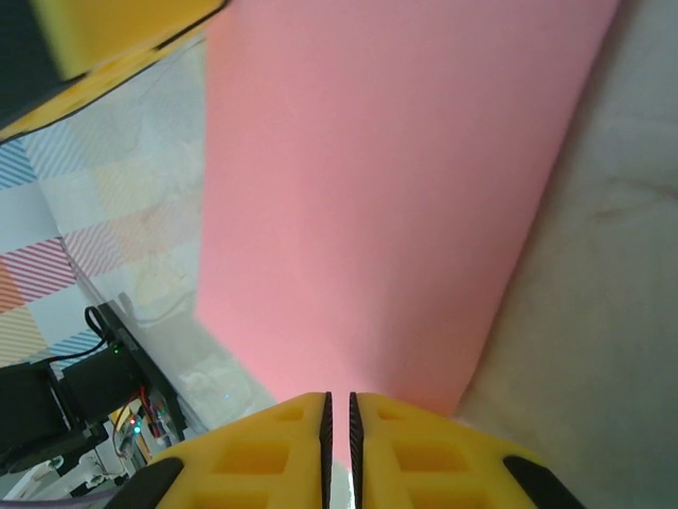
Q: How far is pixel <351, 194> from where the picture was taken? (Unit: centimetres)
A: 9.0 cm
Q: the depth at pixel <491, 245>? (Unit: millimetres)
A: 69 mm
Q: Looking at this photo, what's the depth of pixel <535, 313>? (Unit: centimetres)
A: 6.7 cm
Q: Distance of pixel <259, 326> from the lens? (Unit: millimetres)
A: 155 mm
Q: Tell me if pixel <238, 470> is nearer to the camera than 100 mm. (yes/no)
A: yes
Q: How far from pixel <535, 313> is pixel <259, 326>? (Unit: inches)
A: 4.2 in
